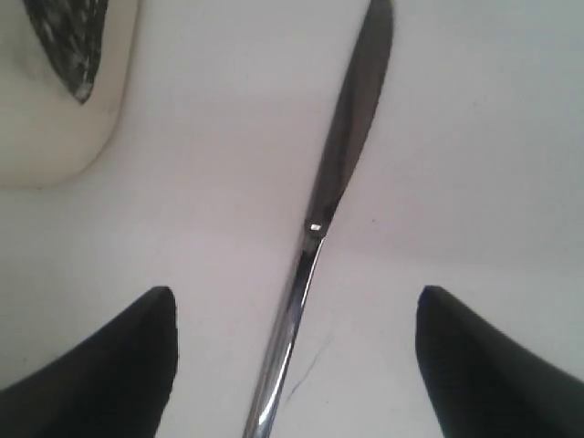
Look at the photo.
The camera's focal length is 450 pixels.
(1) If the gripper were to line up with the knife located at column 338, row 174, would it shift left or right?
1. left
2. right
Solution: 2.
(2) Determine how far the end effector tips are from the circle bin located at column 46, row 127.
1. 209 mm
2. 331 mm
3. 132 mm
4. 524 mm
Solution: 3.
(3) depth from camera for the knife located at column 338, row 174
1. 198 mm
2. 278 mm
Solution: 1.
